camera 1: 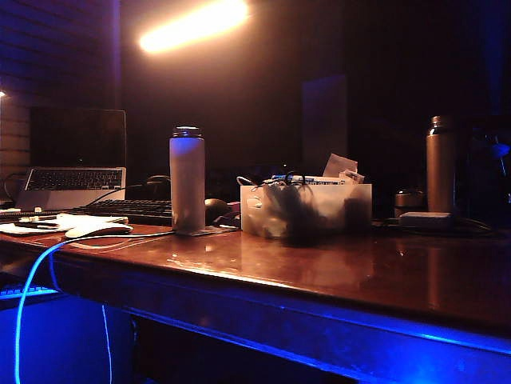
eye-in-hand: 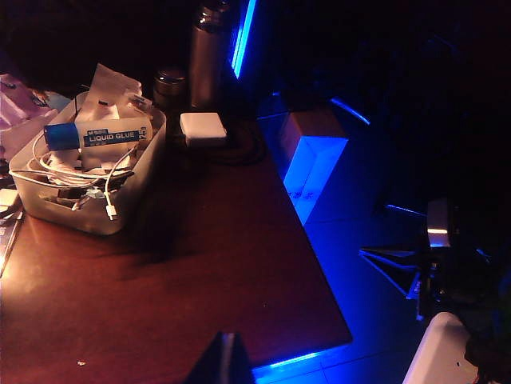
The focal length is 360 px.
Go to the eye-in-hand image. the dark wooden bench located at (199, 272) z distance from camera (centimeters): 53
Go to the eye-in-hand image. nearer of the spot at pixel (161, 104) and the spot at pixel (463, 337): spot at pixel (463, 337)
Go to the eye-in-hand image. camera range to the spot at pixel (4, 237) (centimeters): 50
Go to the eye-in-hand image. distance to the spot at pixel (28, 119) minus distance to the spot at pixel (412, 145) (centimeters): -170
